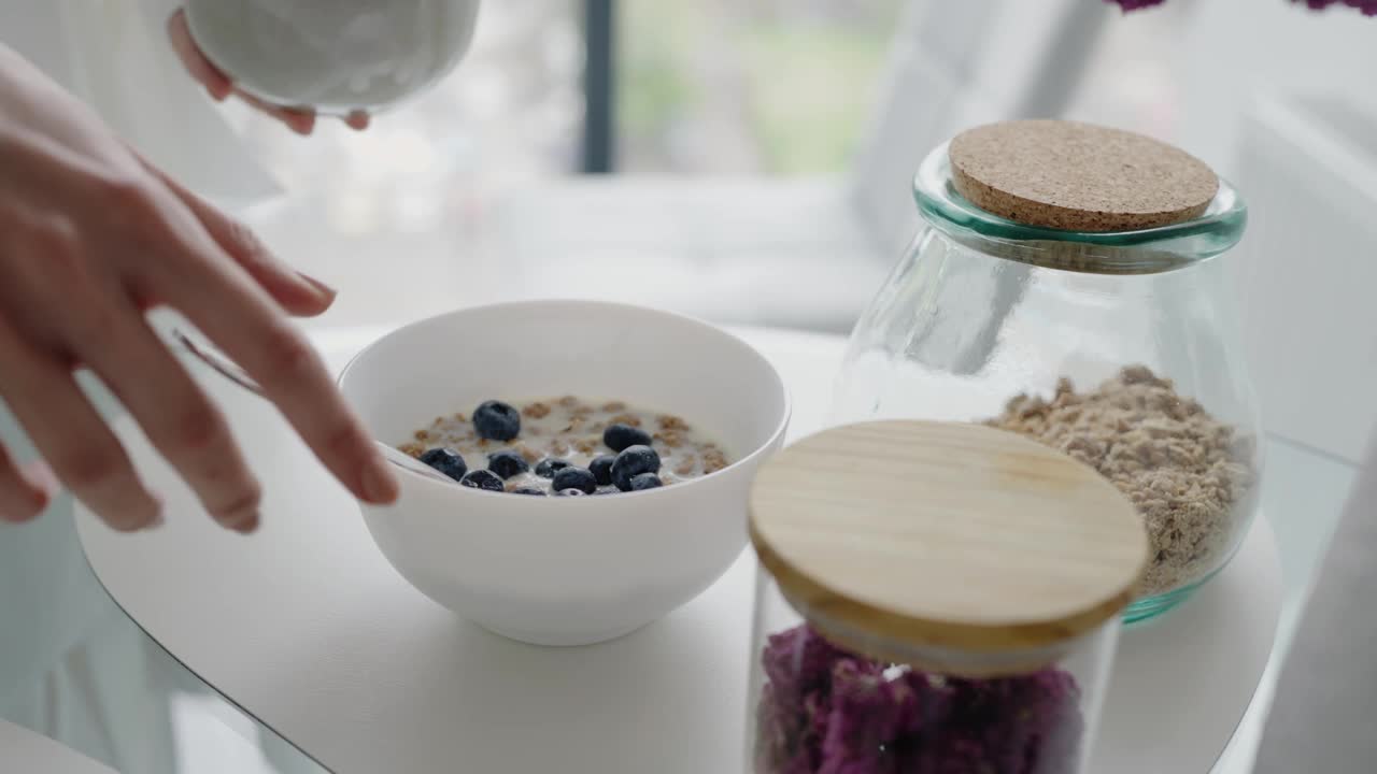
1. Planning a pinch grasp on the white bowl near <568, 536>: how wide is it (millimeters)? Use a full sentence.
The span of the white bowl near <568, 536> from edge to edge is 131 millimeters.
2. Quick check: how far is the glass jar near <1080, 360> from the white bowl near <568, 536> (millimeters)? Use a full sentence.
Taking depth into account, the glass jar near <1080, 360> and the white bowl near <568, 536> are 199 millimeters apart.
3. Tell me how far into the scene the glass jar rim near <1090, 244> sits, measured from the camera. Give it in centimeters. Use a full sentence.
The camera is separated from the glass jar rim near <1090, 244> by 62.6 centimeters.
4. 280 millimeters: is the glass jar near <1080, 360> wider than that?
no
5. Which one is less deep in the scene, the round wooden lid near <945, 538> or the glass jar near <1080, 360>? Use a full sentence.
Looking at the round wooden lid near <945, 538> and the glass jar near <1080, 360>, what sits nearer the lens is the round wooden lid.
